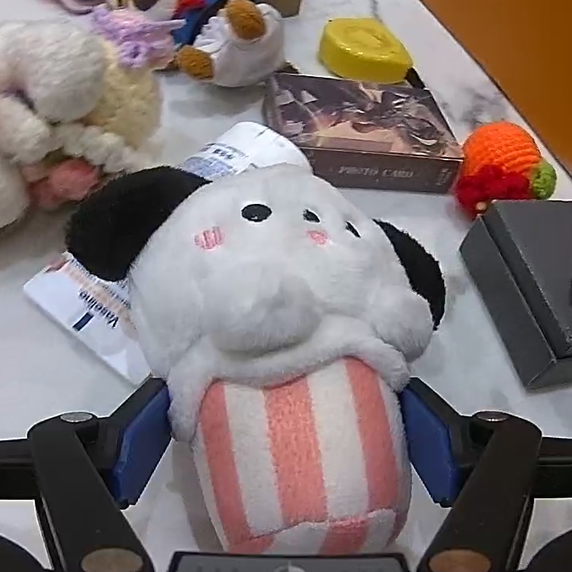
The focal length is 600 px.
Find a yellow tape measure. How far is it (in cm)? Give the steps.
Pixel: (366, 50)
Edge pixels: (317, 50), (408, 50)
Size in the image = 408 - 317 = 91 px
Actual size ≈ 5.0 cm
Distance = focal length · actual size / size in the image = 600 · 5.0 / 91 = 33.0 cm
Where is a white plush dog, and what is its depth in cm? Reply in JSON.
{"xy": [287, 292], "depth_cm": 11.6}
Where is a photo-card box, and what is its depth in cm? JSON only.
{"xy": [358, 133], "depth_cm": 24.2}
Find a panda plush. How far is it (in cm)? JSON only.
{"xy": [200, 6], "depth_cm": 26.4}
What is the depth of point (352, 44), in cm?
30.4
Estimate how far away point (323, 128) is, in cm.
24.0
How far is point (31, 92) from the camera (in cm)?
16.4
